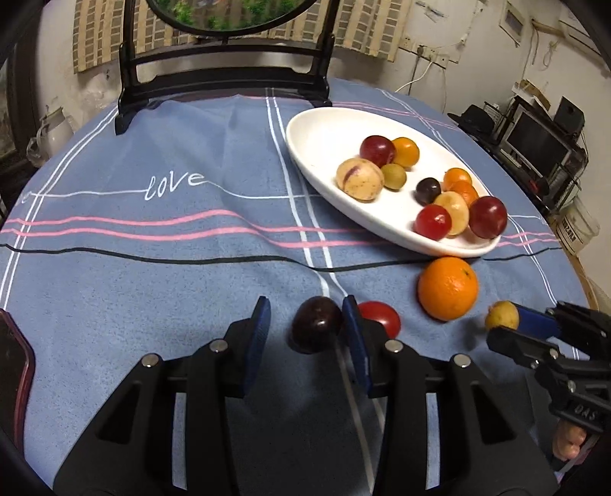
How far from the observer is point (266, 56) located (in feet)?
2.46

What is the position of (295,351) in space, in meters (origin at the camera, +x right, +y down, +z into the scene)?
(-0.005, 0.059, 0.118)

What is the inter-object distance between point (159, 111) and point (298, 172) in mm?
277

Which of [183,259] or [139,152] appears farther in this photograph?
[139,152]

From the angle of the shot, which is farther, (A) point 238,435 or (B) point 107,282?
(B) point 107,282

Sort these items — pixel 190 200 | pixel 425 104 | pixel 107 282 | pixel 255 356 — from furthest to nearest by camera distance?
pixel 425 104 > pixel 190 200 > pixel 107 282 > pixel 255 356

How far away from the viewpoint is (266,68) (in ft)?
1.03

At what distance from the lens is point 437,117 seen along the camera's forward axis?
1.519 ft

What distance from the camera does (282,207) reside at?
0.607 ft

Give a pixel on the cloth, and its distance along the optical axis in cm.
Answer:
(153, 290), 12.1 cm

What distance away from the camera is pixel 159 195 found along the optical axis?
16.5 centimetres

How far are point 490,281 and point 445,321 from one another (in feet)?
0.26

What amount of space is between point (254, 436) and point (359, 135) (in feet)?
1.05

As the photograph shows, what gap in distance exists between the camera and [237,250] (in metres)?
0.14

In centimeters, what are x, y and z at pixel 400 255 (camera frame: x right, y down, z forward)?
(7.4, 1.1, 17.1)

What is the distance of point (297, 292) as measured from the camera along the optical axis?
0.14 meters

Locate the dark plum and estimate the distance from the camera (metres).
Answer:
(316, 329), 0.110 metres

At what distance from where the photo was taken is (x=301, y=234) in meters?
0.17

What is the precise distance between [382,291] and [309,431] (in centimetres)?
10.2
